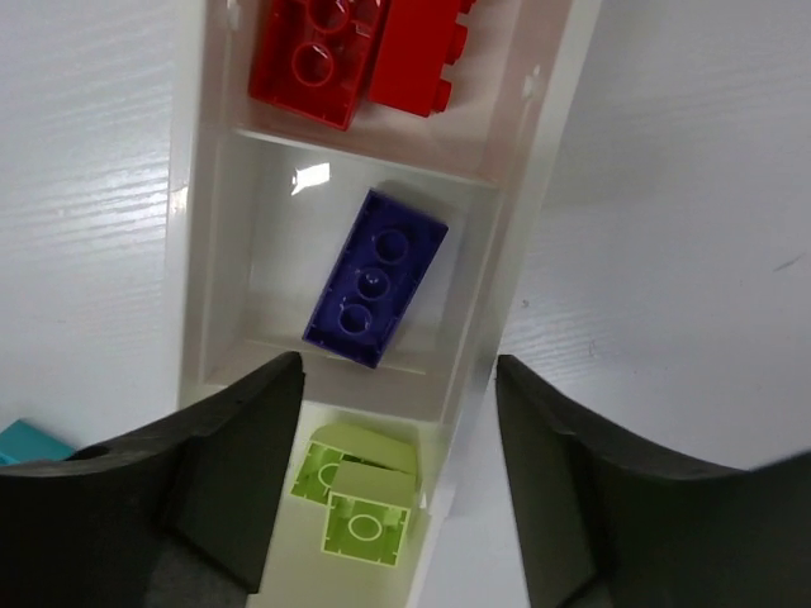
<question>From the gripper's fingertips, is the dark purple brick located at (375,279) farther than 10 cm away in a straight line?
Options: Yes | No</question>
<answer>No</answer>
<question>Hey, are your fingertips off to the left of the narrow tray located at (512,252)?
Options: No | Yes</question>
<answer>Yes</answer>
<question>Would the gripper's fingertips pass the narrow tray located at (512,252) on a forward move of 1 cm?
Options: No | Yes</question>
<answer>No</answer>
